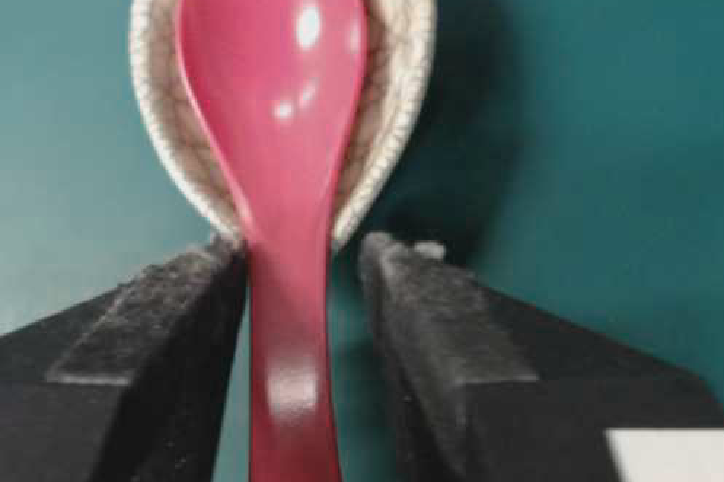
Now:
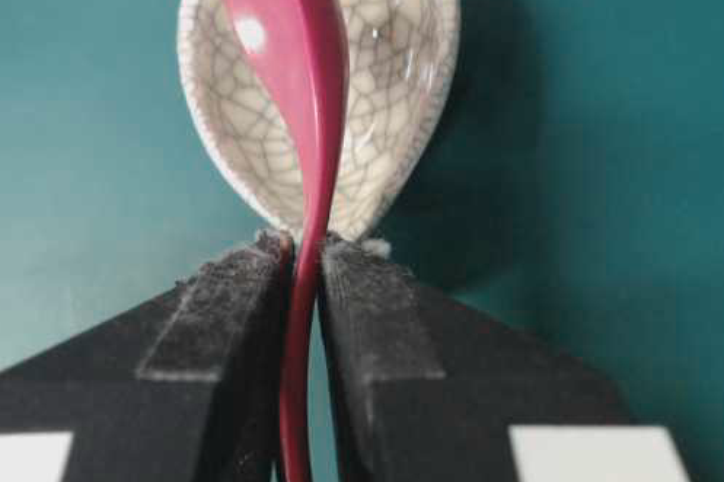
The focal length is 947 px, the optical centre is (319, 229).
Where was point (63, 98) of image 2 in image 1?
[5, 100]
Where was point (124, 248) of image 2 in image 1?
[70, 263]
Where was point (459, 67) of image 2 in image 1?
[435, 71]
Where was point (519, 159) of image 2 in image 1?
[497, 170]
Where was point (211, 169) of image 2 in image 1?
[166, 179]
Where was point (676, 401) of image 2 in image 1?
hidden
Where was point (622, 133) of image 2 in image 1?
[608, 143]
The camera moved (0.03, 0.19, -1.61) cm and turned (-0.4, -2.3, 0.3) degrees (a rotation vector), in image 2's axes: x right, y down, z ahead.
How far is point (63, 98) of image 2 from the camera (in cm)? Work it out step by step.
Same point in image 1: (5, 100)
Lens distortion: small
Without the rotation = (5, 100) rotated by (0.4, 2.3, -0.3) degrees = (46, 96)
Parallax in x = 46 - 63 = -17 px
Pixels from centre = 46 - 319 = -273 px
Depth = (focal length * move right - pixels from centre * move ahead) / parallax = (947 * 0.03 - (-273) * (-1.61)) / (-17) = (28.41 - 439.53) / (-17) = -411.12 / (-17) = 24.2 cm
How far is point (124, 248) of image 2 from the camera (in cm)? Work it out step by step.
Same point in image 1: (70, 263)
Lens distortion: small
Without the rotation = (70, 263) rotated by (0.4, 2.3, -0.3) degrees = (110, 257)
Parallax in x = 110 - 124 = -14 px
Pixels from centre = 110 - 319 = -209 px
Depth = (focal length * move right - pixels from centre * move ahead) / parallax = (947 * 0.03 - (-209) * (-1.61)) / (-14) = (28.41 - 336.49) / (-14) = -308.08 / (-14) = 22.0 cm
